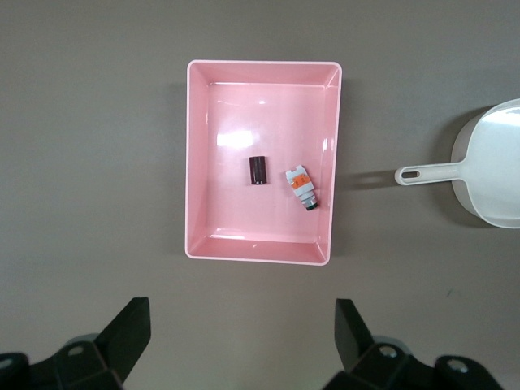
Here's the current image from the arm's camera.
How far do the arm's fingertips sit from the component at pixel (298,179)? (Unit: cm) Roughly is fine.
About 43cm
